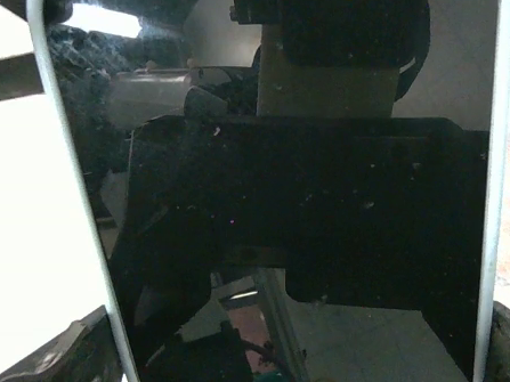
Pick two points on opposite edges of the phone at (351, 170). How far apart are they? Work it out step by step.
Actual size ≈ 7.1 cm
Endpoints: (75, 172), (502, 169)
Apparent size = sqrt((502 - 75)^2 + (172 - 169)^2) = 427 px
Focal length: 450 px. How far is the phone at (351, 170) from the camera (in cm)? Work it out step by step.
Depth = focal length * actual size / apparent size = 450 * 7.1 / 427 = 7.5 cm
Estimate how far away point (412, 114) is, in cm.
7.3
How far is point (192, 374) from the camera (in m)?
0.089
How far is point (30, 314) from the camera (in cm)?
26.7
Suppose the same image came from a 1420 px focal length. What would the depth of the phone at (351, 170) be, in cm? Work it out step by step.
Depth = focal length * actual size / apparent size = 1420 * 7.1 / 427 = 23.6 cm
